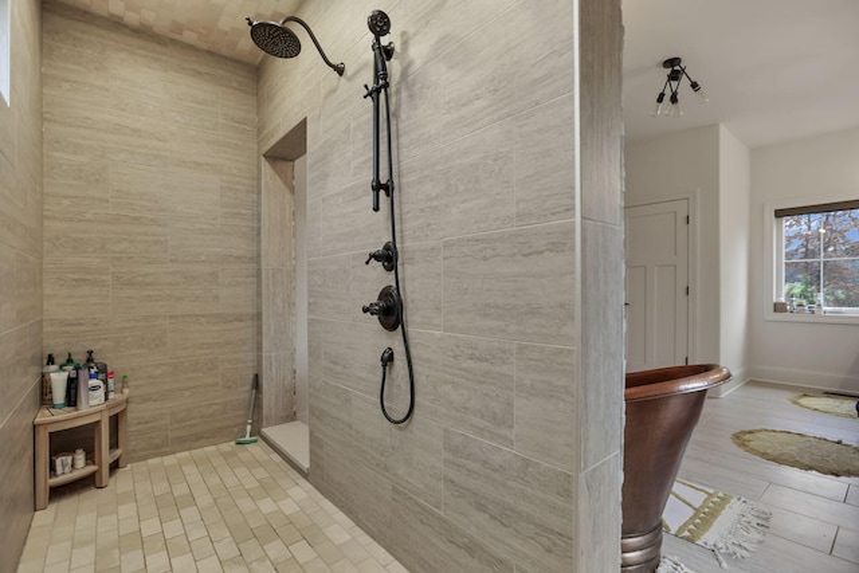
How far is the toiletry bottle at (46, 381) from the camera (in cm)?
226.2
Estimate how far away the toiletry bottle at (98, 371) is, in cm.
240.8
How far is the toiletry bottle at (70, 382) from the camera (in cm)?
227.0
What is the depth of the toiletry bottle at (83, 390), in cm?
223.4
